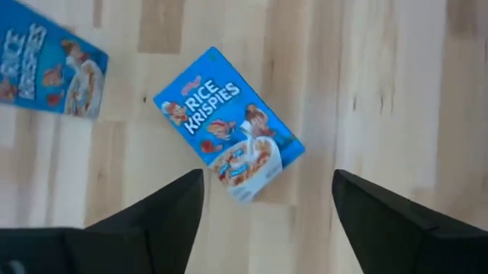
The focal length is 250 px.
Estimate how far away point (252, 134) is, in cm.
20.7
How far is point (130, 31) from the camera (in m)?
0.27
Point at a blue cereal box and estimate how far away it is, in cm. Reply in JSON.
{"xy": [245, 143], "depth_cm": 20.6}
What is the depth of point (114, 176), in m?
0.26
